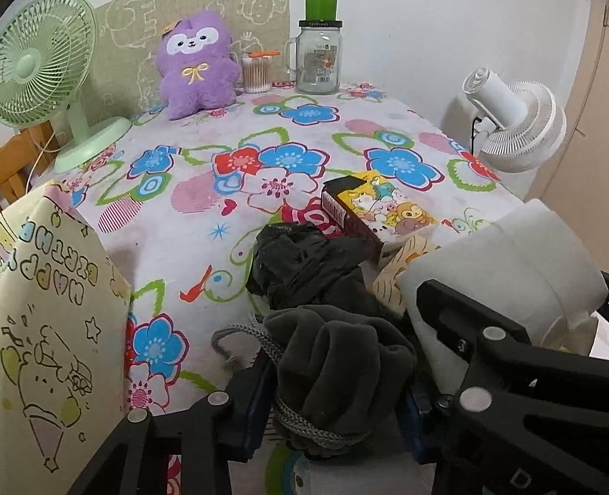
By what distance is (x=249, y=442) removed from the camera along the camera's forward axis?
62 mm

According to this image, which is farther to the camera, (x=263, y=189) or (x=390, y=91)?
(x=390, y=91)

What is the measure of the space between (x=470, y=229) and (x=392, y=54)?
0.55 m

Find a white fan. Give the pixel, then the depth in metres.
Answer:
(517, 123), 0.485 metres

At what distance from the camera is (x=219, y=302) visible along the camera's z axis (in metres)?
0.16

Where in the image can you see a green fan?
[40, 61]

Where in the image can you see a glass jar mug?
[318, 61]

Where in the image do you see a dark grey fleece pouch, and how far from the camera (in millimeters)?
(340,365), 78 millimeters

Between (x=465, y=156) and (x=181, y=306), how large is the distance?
34.3 cm

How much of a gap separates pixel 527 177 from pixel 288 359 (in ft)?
4.35

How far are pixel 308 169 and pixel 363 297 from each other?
0.548 ft

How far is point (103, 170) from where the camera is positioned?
0.997 ft

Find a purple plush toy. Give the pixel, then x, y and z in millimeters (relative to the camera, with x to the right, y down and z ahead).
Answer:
[195, 69], at (-180, -288, 361)

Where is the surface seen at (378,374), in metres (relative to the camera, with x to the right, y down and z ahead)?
(0.022, 0.039, 0.078)

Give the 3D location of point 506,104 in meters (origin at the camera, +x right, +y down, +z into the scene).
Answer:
(0.457, -0.353, 0.465)

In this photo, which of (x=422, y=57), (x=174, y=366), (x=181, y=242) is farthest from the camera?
(x=422, y=57)

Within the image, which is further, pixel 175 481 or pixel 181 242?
pixel 181 242

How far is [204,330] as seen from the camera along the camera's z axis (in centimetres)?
14.9

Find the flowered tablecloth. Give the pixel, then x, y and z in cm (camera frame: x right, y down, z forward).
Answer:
(200,247), at (-7.6, -0.1, 19.4)

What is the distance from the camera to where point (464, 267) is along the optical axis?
0.337 ft

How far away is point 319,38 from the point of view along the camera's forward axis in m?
0.37

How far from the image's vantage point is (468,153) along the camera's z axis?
30.3 centimetres

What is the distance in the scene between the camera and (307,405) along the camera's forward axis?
81 millimetres
